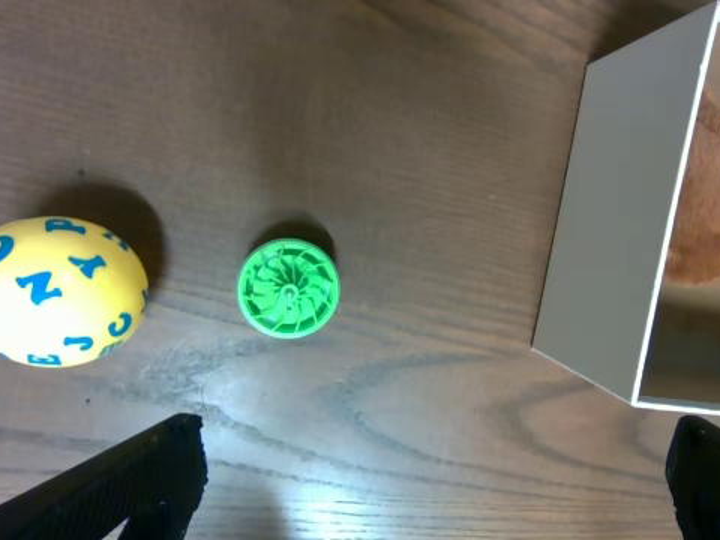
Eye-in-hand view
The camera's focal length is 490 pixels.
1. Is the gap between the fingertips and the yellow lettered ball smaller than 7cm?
No.
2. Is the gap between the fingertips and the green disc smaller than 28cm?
Yes.
